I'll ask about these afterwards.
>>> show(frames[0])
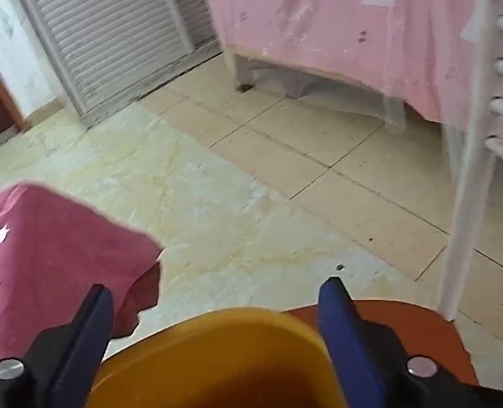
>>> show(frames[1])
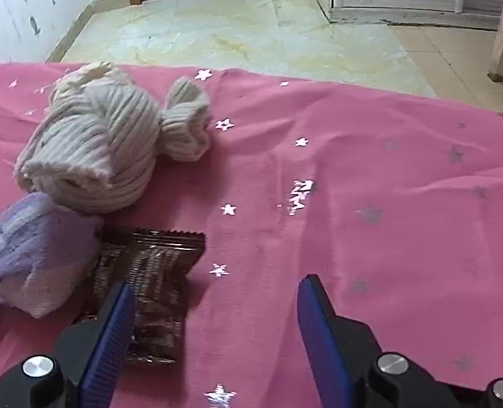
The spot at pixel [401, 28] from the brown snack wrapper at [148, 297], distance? The distance from the spot at pixel [401, 28] to the brown snack wrapper at [148, 297] is 2.201 m.
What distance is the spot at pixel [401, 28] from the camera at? The spot at pixel [401, 28] appears at a camera distance of 1.922 m.
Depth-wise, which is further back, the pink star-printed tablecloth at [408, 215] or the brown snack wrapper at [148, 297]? Measured from the camera, the farther of the pink star-printed tablecloth at [408, 215] and the brown snack wrapper at [148, 297] is the pink star-printed tablecloth.
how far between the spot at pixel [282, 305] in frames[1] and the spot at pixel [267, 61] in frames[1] The direct distance between the spot at pixel [282, 305] in frames[1] and the spot at pixel [267, 61] in frames[1] works out to 1.715 m.
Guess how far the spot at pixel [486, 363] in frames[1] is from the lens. From where the picture was taken, the spot at pixel [486, 363] in frames[1] is about 0.132 m away.
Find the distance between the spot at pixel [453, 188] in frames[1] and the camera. From the lens, the spot at pixel [453, 188] in frames[1] is about 0.190 m away.
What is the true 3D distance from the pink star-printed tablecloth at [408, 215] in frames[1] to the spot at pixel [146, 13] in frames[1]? distance from the pink star-printed tablecloth at [408, 215] in frames[1] to the spot at pixel [146, 13] in frames[1] is roughly 2.487 m
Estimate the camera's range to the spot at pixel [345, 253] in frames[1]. The distance between the lens and the spot at pixel [345, 253] in frames[1] is 0.171 m.
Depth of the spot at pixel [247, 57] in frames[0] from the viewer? From the lens, the spot at pixel [247, 57] in frames[0] is about 1.856 m away.
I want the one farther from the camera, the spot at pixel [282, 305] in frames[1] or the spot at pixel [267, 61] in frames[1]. Of the spot at pixel [282, 305] in frames[1] and the spot at pixel [267, 61] in frames[1], the one with the larger depth is the spot at pixel [267, 61] in frames[1].
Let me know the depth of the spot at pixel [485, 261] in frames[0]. The distance from the camera to the spot at pixel [485, 261] in frames[0] is 0.957 m.
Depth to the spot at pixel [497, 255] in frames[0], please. The spot at pixel [497, 255] in frames[0] sits 0.958 m from the camera.
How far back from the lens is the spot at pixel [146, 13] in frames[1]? The distance from the camera to the spot at pixel [146, 13] in frames[1] is 2.247 m.
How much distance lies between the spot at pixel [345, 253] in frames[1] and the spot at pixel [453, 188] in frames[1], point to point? Going straight from the spot at pixel [345, 253] in frames[1] to the spot at pixel [453, 188] in frames[1] covers 0.073 m.
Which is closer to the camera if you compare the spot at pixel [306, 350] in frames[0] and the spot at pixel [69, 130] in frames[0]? The nearer to the camera, of the spot at pixel [306, 350] in frames[0] and the spot at pixel [69, 130] in frames[0], is the spot at pixel [306, 350] in frames[0].
